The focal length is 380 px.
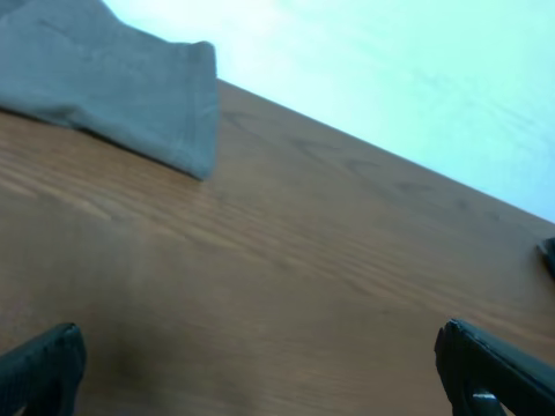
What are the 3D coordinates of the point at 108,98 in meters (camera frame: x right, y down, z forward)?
(-0.178, -0.115, 0.386)

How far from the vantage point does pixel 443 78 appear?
1.965 ft

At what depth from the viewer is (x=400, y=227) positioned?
0.531 metres

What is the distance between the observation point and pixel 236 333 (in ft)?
0.979

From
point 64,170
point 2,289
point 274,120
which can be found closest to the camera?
point 2,289

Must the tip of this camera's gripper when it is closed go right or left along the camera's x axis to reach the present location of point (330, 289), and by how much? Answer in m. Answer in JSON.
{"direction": "right", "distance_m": 0.058}

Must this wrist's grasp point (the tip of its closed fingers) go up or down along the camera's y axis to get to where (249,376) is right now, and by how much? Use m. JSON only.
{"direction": "down", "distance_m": 0.092}

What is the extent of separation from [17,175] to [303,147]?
1.195 ft

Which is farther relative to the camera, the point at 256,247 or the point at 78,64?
the point at 78,64

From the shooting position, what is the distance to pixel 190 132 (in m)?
0.404

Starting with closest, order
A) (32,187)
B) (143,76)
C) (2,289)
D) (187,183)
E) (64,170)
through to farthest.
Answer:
(2,289) < (32,187) < (64,170) < (187,183) < (143,76)

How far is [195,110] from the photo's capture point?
0.432 m

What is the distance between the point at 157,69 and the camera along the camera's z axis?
45.7 centimetres

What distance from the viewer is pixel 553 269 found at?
647mm

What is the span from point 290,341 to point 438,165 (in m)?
0.534

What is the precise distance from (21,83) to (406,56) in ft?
1.653

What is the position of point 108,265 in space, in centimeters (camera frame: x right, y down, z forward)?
(-13.1, 4.4, 28.5)

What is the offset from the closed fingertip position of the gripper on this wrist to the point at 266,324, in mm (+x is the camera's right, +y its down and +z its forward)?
(-4, 64, 223)

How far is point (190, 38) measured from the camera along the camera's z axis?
0.530 metres

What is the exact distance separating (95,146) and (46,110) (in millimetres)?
52

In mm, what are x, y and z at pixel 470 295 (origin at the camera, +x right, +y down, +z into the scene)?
(250, 114, 496)

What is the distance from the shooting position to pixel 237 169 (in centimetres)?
44.5

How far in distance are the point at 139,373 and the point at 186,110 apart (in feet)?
0.944

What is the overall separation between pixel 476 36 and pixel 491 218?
0.326m

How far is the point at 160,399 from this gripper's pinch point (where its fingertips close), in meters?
0.185

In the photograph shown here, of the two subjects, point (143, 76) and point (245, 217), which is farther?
point (143, 76)
